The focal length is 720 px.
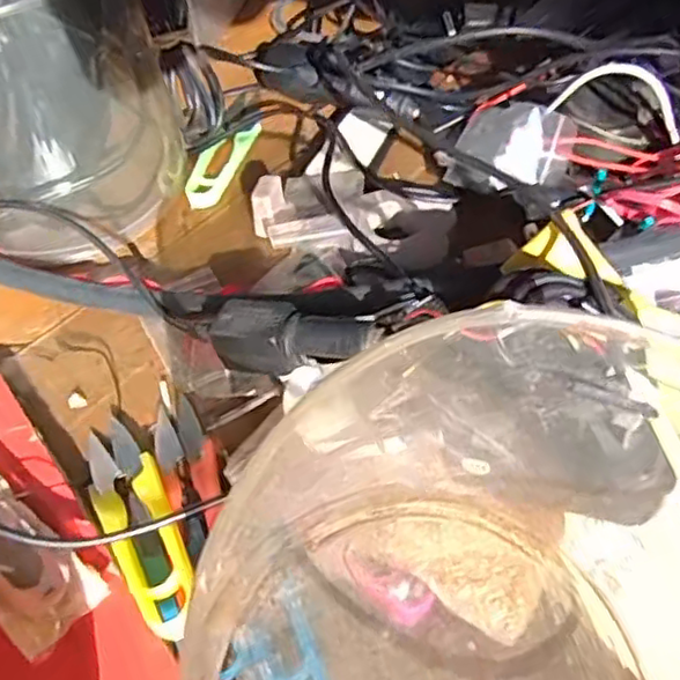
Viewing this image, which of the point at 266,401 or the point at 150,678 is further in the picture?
the point at 266,401

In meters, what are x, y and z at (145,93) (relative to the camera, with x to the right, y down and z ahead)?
(-0.106, -0.135, 0.394)

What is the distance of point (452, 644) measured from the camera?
219mm

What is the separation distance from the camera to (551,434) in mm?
242

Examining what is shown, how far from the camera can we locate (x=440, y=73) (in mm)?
422

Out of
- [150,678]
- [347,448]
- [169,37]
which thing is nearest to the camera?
[150,678]

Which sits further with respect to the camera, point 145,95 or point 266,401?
point 145,95

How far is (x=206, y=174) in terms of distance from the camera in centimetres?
38.2

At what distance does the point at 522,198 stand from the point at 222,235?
14.6 cm

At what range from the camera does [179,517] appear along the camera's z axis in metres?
0.246

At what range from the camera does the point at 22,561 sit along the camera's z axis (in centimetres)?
23.9

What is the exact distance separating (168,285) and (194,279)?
0.012m

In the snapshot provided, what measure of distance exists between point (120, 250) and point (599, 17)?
0.280m

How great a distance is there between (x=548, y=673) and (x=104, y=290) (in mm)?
229

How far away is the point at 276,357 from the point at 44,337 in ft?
0.389

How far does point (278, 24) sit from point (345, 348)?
29.4 cm

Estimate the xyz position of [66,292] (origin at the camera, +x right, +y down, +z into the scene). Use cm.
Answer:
(-12.1, -2.1, 31.9)

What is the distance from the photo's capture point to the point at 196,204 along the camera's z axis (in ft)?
1.207

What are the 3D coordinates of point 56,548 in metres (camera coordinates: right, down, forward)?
(-0.093, 0.068, 0.236)

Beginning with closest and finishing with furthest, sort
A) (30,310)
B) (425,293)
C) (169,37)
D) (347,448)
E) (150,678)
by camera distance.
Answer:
(150,678) → (347,448) → (425,293) → (30,310) → (169,37)

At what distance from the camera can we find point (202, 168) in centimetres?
38.1

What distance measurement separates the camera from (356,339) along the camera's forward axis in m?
0.254

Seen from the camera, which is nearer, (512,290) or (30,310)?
(512,290)
